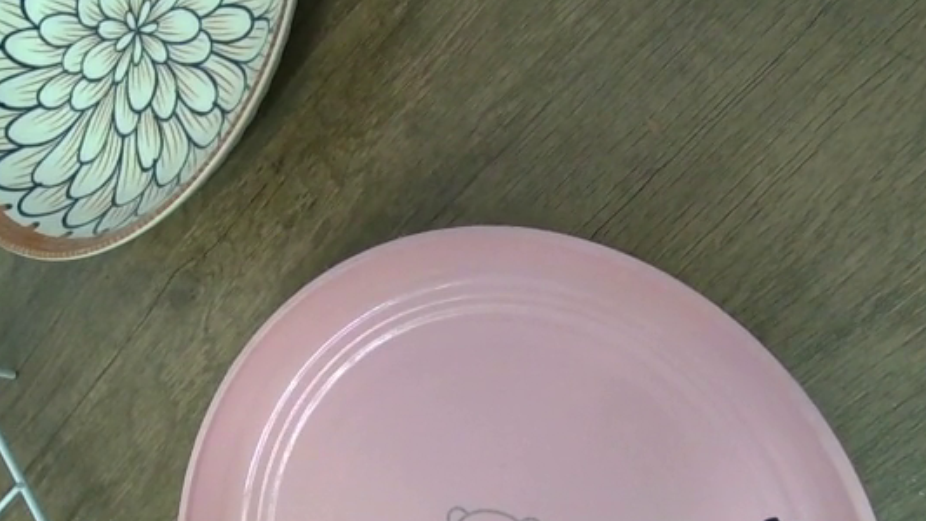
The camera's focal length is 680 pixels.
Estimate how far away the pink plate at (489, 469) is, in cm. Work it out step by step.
Actual size ≈ 18.6 cm
Edge pixels: (187, 483), (858, 483)
Size in pixels = 858 − 187 = 671 px
Distance = focal length × actual size / size in pixels = 680 × 18.6 / 671 = 18.8 cm
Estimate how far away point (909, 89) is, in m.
0.180
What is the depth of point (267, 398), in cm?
21.6
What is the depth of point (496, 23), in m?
0.231
